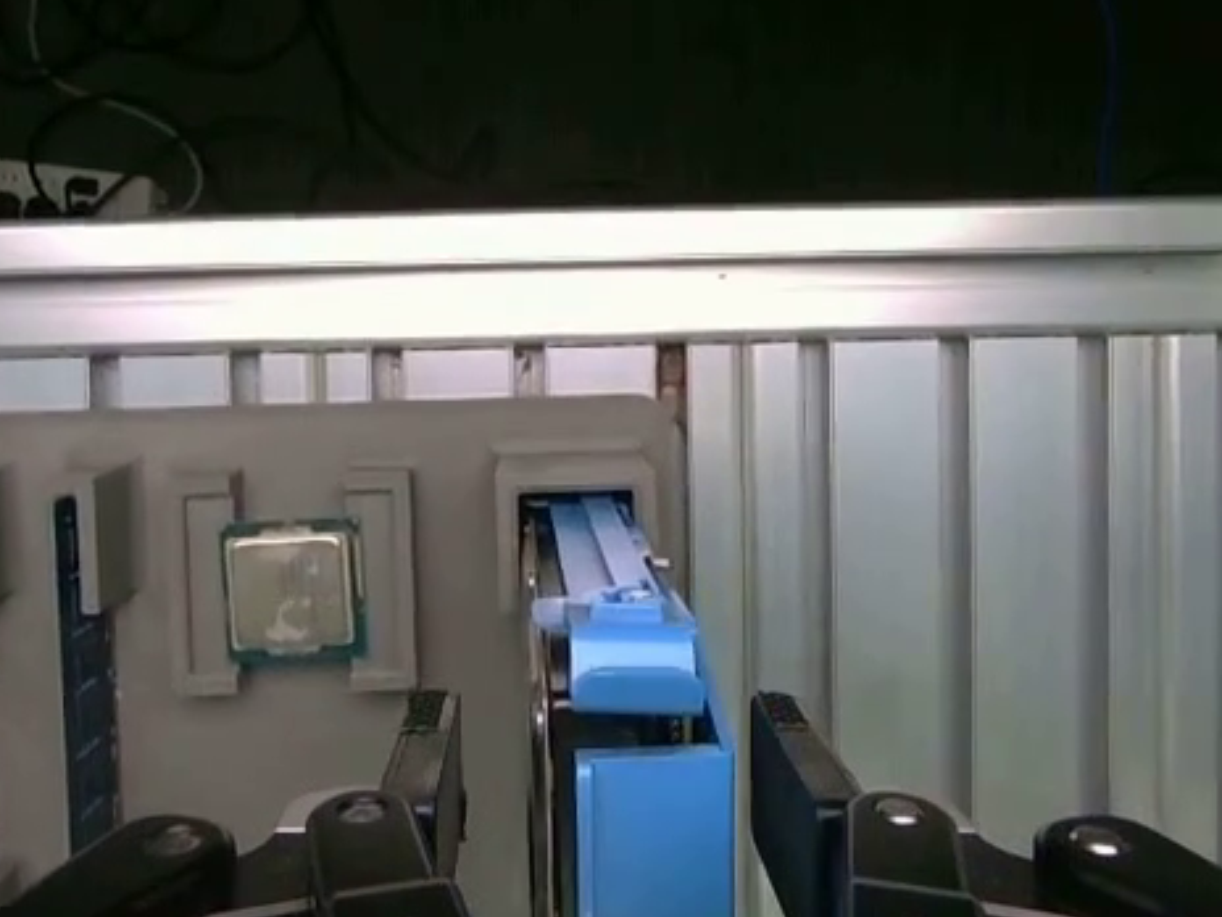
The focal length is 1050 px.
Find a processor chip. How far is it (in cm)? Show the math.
Position in the image: (291, 594)
Edges: (288, 524), (292, 661)
Size in pixels = √((292 - 288)² + (661 - 524)²) = 137 px
Actual size ≈ 3.7 cm
Distance = focal length · actual size / size in pixels = 1050 · 3.7 / 137 = 28.4 cm
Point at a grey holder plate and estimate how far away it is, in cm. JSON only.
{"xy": [446, 449], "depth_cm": 28.4}
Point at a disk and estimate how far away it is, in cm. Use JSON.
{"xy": [614, 741], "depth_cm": 13.8}
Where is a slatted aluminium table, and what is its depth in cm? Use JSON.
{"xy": [1075, 557], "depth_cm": 29.4}
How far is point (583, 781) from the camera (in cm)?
13.3
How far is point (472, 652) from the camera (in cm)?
28.5
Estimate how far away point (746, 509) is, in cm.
29.4
